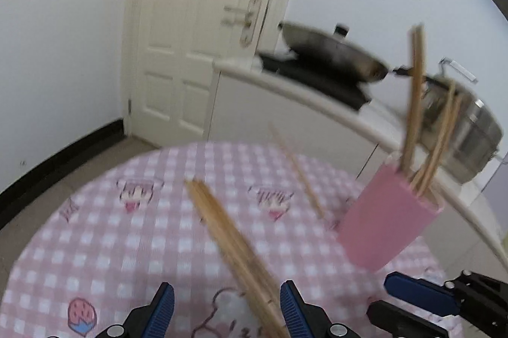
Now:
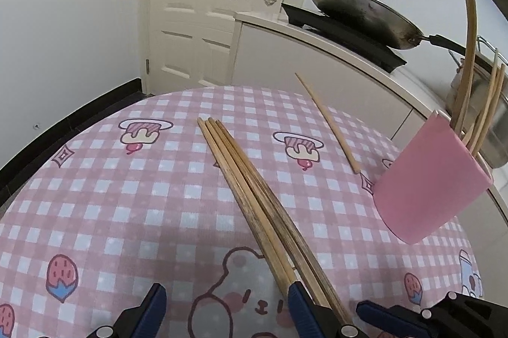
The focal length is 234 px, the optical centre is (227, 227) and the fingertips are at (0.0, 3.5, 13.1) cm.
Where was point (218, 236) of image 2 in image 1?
[207, 281]
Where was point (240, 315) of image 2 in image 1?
out of view
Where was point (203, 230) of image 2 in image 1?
[195, 276]
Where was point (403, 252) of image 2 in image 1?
[365, 279]
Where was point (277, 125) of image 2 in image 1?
[251, 180]
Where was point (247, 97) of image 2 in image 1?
[225, 154]
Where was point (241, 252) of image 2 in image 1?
[227, 292]
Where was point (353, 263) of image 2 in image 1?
[318, 294]
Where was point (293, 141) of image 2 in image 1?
[265, 195]
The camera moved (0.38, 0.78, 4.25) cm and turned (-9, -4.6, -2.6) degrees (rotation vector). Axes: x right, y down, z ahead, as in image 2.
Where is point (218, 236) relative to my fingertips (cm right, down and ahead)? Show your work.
In image 1: (207, 281)
Lens distortion: small
Corrected for the turn = (207, 281) rotated by (9, 4.6, 2.6) degrees = (225, 243)
Parallax in x = 225 − 218 = 7 px, too small to triangulate
Estimated depth ≈ 15.2 cm
Right of the camera = (x − centre x) × depth ÷ focal length = (218 − 227) × 15.2 ÷ 234 = -0.6 cm
Down from the camera = (y − centre y) × depth ÷ focal length = (236 − 227) × 15.2 ÷ 234 = 0.6 cm
From the fingertips = (right, down, depth) − fingertips = (-0.6, 0.6, 15.2) − (0.0, 3.5, 13.1) = (-0.6, -2.9, 2.1) cm
Would closing now pinch that exact spot? no
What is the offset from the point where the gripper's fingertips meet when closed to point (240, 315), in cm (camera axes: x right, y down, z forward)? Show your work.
In image 1: out of view, so can't triangulate
Estimated depth ≈ 12.9 cm
Right of the camera ≈ 0.8 cm
Down from the camera ≈ 5.1 cm
From the fingertips = (right, down, depth) − fingertips = (0.8, 5.1, 12.9) − (0.0, 3.5, 13.1) = (0.8, 1.6, -0.2) cm
Would closing now pinch that exact spot? maybe
